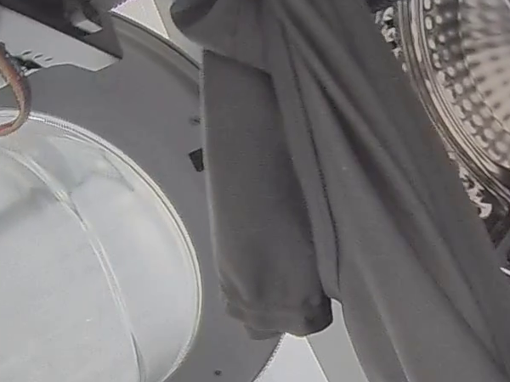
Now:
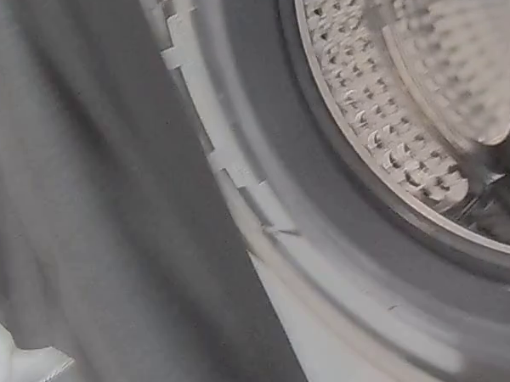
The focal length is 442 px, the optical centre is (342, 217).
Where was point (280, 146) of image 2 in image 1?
hidden
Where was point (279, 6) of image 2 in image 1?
hidden
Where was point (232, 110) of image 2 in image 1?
hidden
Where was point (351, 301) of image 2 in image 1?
hidden
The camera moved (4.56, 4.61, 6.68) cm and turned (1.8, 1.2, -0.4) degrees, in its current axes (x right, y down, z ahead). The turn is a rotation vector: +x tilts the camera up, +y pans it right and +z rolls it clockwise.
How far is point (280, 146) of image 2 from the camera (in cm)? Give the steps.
Match in image 1: hidden, so can't triangulate
Depth by eye: about 28.3 cm
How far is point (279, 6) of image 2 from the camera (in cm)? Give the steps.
Match in image 1: hidden, so can't triangulate
Depth by eye: about 27.0 cm
